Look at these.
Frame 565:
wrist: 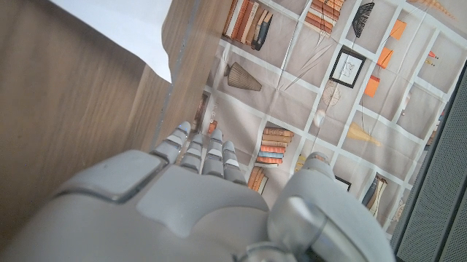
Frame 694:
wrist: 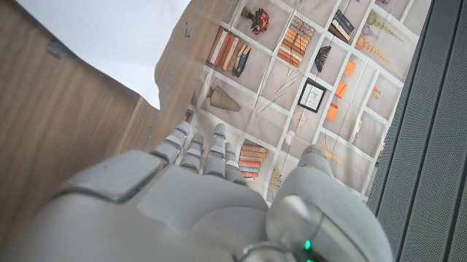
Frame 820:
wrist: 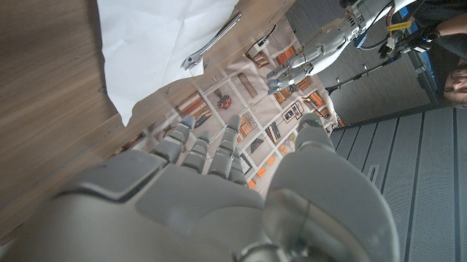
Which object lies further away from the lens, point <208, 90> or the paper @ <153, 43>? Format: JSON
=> {"answer": "point <208, 90>"}
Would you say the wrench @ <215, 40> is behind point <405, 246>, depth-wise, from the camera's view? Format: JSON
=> {"answer": false}
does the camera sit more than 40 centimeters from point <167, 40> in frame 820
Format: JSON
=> {"answer": false}
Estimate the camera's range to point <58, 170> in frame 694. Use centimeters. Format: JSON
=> {"answer_cm": 14.3}
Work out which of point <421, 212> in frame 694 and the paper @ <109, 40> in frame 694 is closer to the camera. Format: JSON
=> {"answer": "paper @ <109, 40> in frame 694"}
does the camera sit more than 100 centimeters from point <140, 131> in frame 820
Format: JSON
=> {"answer": false}
